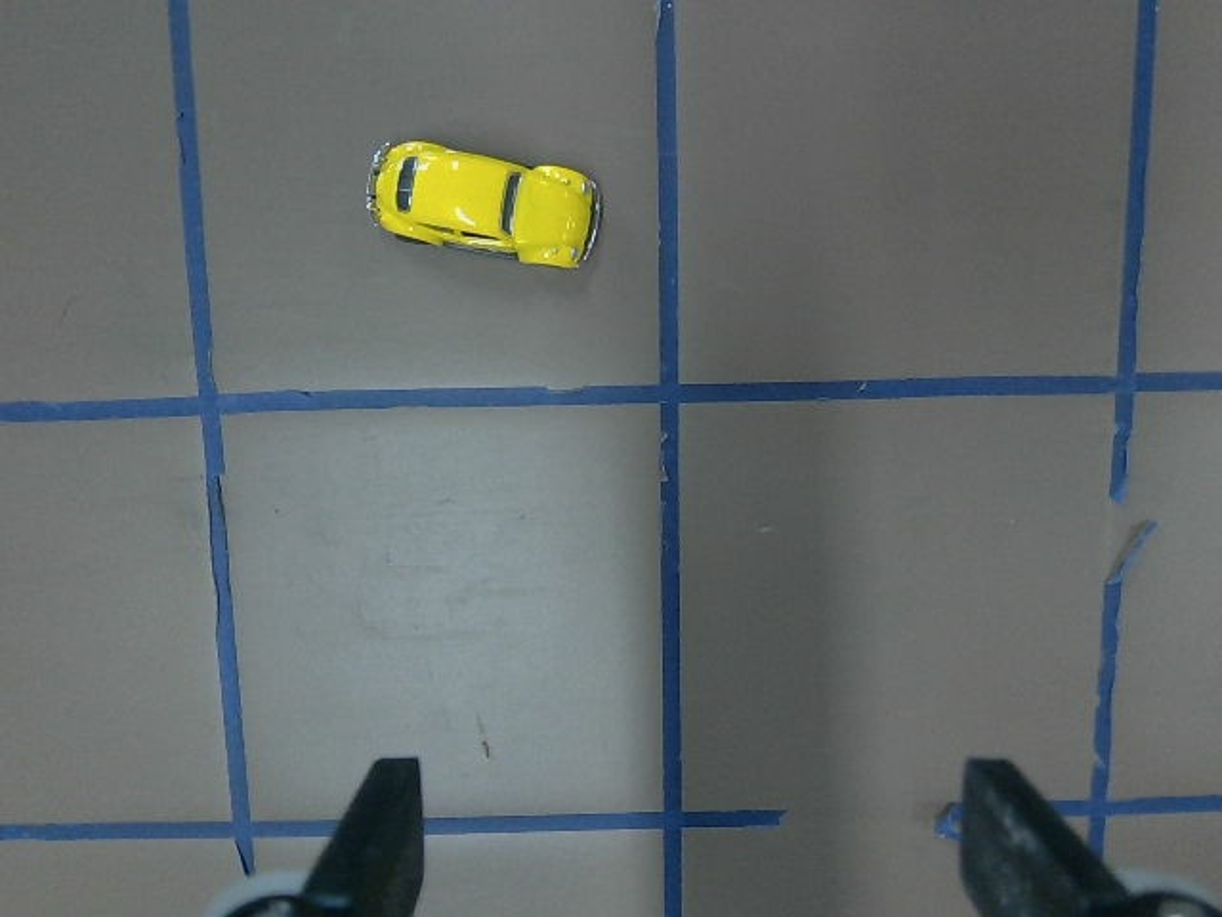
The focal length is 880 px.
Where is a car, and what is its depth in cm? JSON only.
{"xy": [430, 191], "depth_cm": 43.3}
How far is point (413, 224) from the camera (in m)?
0.443
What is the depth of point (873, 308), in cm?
46.2
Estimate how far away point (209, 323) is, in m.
0.459
